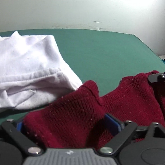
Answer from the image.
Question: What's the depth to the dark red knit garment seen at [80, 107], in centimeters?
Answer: 14.9

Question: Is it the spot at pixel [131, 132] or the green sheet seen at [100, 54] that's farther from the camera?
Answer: green sheet seen at [100, 54]

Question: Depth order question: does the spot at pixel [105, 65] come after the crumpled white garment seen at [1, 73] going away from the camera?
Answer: Yes

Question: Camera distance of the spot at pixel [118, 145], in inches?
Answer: 2.6

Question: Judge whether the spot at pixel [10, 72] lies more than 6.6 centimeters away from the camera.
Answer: Yes

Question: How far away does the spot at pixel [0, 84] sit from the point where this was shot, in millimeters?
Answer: 117

